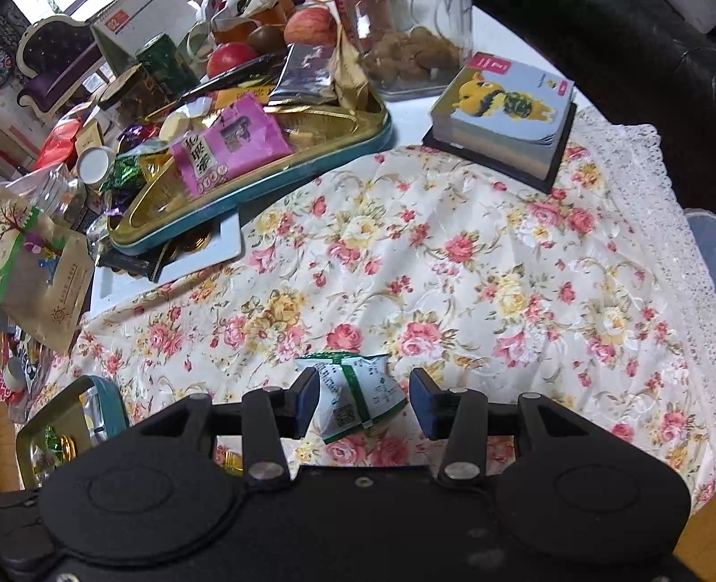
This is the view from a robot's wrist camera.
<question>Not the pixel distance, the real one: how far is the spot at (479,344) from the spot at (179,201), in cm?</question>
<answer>It's about 29.1cm.</answer>
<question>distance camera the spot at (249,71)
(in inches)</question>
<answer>Estimated at 11.5in.</answer>
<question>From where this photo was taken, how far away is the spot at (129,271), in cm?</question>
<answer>Depth: 28.8cm.</answer>
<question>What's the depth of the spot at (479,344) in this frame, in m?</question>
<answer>I'd say 0.221m.</answer>
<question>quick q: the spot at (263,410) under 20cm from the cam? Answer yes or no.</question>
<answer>Yes.</answer>
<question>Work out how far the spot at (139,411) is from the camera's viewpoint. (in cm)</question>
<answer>25.8cm from the camera.</answer>
